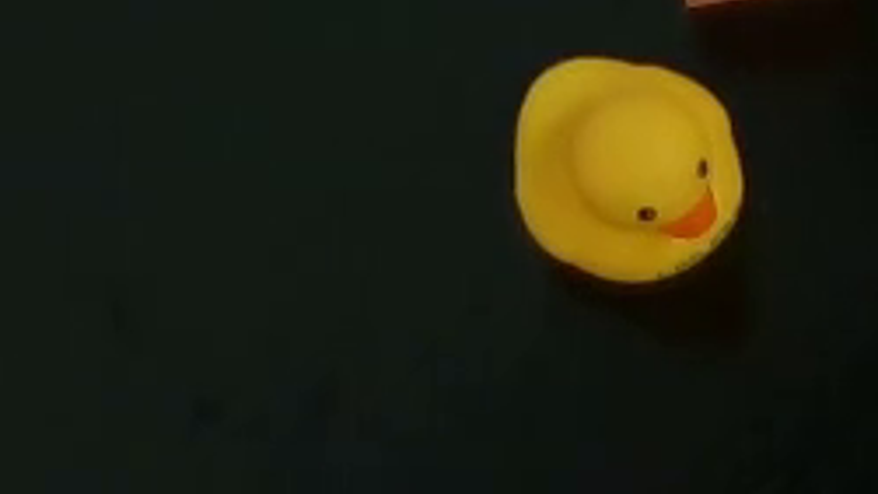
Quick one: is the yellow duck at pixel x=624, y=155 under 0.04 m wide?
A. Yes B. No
B
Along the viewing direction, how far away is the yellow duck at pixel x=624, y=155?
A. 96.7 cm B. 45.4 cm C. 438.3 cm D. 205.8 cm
B
